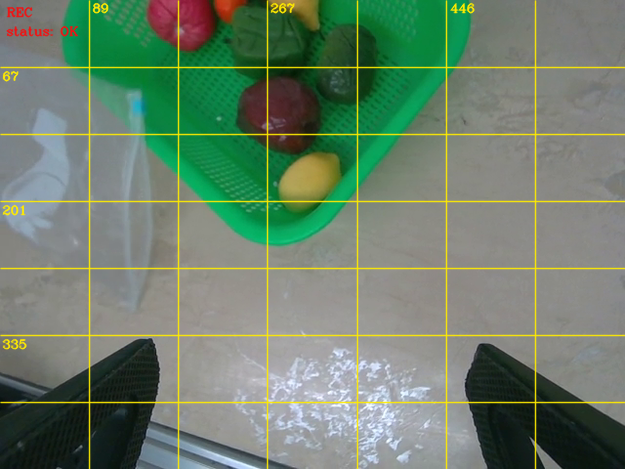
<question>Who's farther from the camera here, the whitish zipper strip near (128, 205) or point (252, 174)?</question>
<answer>the whitish zipper strip near (128, 205)</answer>
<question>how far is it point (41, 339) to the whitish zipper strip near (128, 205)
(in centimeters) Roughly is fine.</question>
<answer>Estimated: 23 cm.</answer>
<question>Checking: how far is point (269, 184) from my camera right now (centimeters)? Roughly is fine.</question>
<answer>I'd estimate 42 cm.</answer>
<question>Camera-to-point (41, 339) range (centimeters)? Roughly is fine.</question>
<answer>Its depth is about 52 cm.</answer>
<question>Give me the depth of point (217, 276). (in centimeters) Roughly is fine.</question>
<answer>Somewhere near 44 cm.</answer>
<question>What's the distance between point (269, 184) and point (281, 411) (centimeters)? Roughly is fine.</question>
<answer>It comes to 24 cm.</answer>
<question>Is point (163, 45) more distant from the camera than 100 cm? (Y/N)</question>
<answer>N.</answer>
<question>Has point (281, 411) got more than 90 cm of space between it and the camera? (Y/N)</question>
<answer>N.</answer>
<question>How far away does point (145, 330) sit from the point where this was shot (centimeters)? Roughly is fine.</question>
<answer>Looks like 47 cm.</answer>
